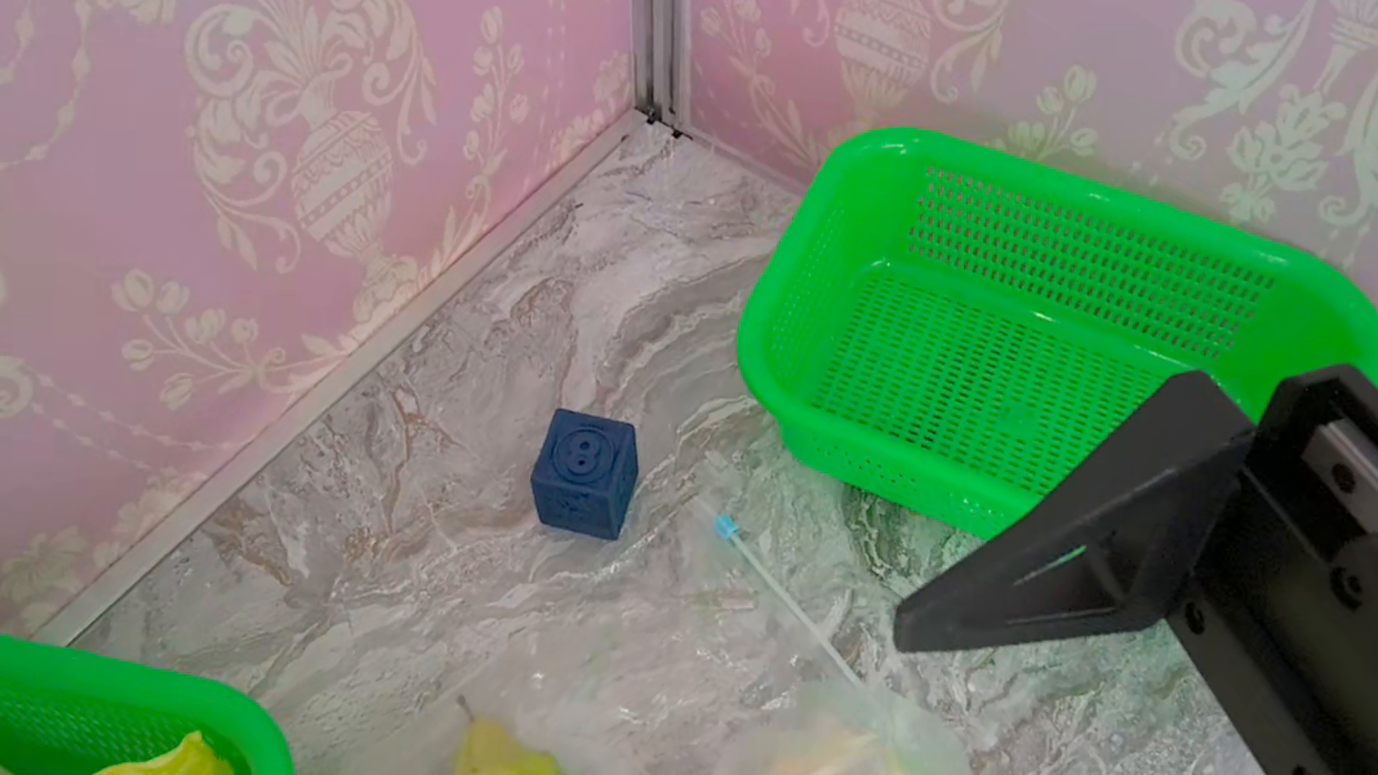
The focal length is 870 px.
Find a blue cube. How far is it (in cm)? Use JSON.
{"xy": [590, 450], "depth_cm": 54.6}
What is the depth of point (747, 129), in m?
0.810
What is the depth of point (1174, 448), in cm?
17.9
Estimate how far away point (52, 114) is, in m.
0.413
